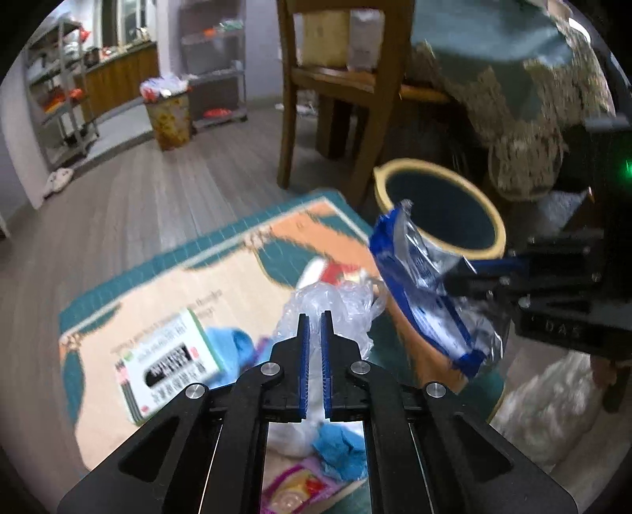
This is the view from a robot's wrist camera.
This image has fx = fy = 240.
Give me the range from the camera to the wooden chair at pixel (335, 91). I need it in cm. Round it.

Around 42 cm.

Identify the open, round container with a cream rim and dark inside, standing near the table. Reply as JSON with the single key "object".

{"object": "bin"}

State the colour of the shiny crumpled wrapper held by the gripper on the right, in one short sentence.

The wrapper is blue and silver.

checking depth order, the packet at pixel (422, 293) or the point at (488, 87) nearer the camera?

The packet at pixel (422, 293).

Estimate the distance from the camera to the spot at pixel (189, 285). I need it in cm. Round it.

Roughly 28 cm from the viewpoint.

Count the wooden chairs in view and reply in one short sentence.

There is one wooden chair in view.

